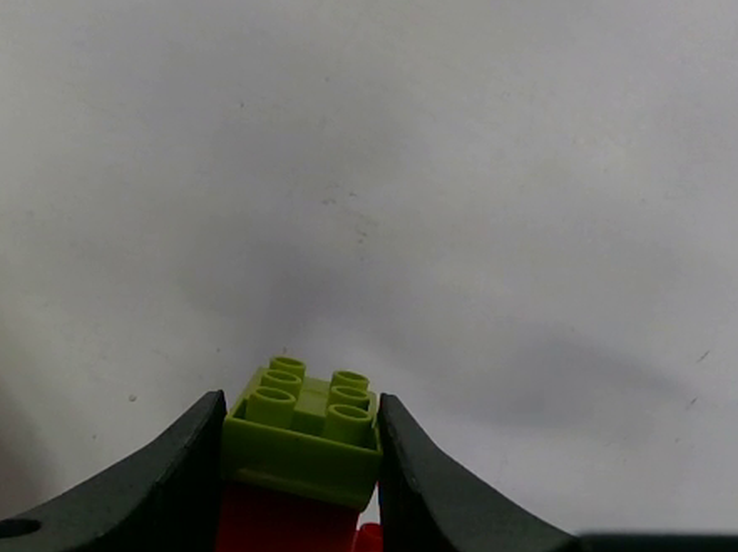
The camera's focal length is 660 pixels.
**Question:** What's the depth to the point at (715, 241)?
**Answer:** The point at (715, 241) sits about 35.9 cm away.

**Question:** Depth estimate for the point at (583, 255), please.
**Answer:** It's about 32.3 cm away.

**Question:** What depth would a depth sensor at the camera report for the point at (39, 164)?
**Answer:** Approximately 20.5 cm.

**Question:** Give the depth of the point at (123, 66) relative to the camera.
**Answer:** It's 20.5 cm away.

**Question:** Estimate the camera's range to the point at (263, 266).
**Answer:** The camera is 25.4 cm from the point at (263, 266).

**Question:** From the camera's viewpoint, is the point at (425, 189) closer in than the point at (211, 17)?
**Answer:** No.

